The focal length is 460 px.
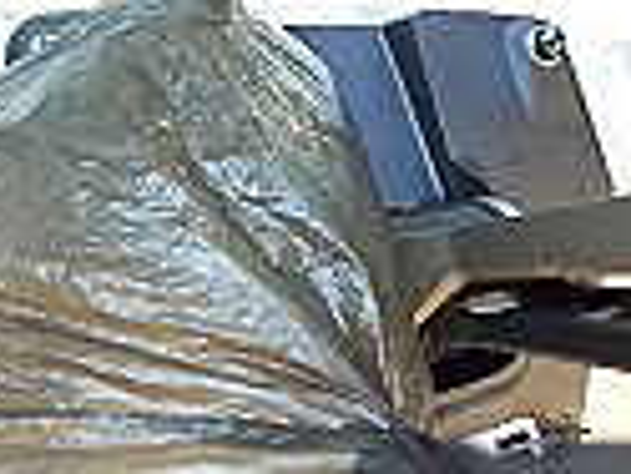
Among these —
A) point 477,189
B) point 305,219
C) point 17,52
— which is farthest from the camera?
point 477,189

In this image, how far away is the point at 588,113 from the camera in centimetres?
58.8

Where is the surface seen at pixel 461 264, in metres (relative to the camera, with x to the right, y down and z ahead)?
(0.067, 0.013, 0.212)

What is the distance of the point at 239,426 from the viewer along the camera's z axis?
111mm

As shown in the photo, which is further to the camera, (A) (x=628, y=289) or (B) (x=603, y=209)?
(A) (x=628, y=289)

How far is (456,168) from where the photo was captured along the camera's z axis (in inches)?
20.24

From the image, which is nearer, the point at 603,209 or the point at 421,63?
the point at 603,209

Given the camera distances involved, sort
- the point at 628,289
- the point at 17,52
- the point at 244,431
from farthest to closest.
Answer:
the point at 17,52
the point at 628,289
the point at 244,431

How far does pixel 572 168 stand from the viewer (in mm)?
561

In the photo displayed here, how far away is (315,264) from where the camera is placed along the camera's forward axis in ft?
0.457

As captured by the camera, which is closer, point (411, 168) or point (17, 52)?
point (17, 52)

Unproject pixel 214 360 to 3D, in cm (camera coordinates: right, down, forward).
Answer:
(-2.6, 3.2, 11.8)

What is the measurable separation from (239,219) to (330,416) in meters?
0.063

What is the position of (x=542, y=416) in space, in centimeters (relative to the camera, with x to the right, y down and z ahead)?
(24.3, 19.2, 49.4)

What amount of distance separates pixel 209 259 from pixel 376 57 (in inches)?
19.47

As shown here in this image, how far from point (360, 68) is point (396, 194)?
0.529 ft

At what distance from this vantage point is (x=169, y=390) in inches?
4.52

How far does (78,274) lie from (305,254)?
0.065m

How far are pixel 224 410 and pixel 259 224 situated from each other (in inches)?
2.20

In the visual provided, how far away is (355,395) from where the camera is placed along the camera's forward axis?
11.9 centimetres

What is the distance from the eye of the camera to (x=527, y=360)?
49.0 centimetres

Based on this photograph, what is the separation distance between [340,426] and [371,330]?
0.096 ft

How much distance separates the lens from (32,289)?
124 mm
